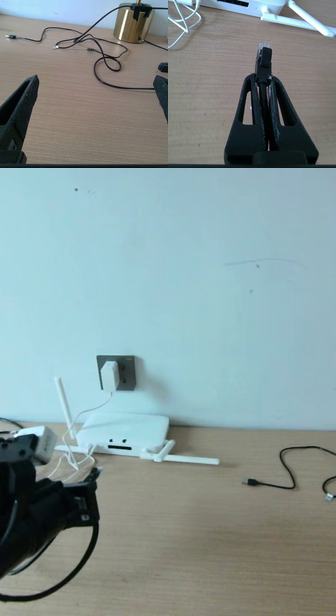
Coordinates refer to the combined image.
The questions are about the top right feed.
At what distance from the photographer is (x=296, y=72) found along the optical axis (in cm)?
25.4

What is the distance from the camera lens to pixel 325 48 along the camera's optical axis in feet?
0.97

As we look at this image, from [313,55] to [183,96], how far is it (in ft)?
0.76

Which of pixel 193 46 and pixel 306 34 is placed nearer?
pixel 193 46

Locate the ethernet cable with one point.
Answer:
(264, 61)

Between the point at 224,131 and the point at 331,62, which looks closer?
the point at 224,131

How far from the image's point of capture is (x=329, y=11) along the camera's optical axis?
13.80 inches

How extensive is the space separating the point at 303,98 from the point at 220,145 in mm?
142

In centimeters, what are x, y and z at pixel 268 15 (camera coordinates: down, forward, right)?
(-11.7, 25.8, 2.8)

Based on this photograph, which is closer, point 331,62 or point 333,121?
point 333,121

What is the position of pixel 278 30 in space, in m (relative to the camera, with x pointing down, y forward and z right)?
(-0.101, 0.282, 0.050)

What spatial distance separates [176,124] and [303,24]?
263 mm

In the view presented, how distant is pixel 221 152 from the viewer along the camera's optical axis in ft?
0.61

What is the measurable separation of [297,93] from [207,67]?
14.1 cm

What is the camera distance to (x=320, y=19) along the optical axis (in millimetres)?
328

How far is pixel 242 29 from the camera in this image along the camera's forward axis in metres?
0.26

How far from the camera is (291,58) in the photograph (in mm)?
263

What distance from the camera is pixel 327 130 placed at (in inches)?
8.94
